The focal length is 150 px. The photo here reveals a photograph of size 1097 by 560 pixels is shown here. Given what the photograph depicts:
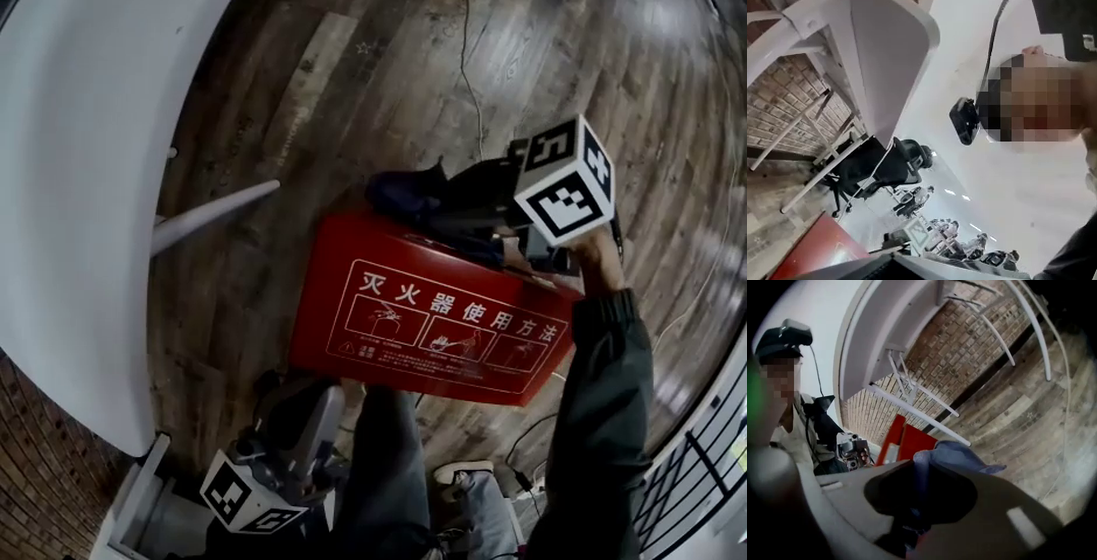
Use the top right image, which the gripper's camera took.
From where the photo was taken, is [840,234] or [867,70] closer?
[840,234]

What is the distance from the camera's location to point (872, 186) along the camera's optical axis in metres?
1.30

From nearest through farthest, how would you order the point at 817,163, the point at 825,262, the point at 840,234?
the point at 825,262
the point at 840,234
the point at 817,163

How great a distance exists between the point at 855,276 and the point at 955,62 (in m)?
2.81

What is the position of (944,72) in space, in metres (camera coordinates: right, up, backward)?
(0.388, 1.103, -2.577)

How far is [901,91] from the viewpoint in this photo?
21.8 centimetres

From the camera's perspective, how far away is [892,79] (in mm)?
215

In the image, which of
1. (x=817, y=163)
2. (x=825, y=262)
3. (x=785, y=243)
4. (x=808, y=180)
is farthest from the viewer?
(x=817, y=163)

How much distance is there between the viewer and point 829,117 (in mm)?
1291

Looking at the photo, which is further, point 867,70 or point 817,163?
point 817,163

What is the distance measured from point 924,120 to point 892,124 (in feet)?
13.25

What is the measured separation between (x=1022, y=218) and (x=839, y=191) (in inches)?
202.41

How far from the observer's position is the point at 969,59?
2902 mm

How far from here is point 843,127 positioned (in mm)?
732

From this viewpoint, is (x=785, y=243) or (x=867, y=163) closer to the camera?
(x=785, y=243)

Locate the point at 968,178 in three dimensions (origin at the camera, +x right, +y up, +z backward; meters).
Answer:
(1.380, -1.082, -4.415)

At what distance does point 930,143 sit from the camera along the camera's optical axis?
447.4cm

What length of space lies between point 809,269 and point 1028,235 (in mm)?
5901

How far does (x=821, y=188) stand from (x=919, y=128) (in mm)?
3376

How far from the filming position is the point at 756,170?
633 millimetres

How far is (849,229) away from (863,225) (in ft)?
1.48

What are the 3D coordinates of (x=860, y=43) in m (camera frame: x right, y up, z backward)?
(-0.080, 0.142, -0.201)

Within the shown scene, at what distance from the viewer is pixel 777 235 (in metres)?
0.46
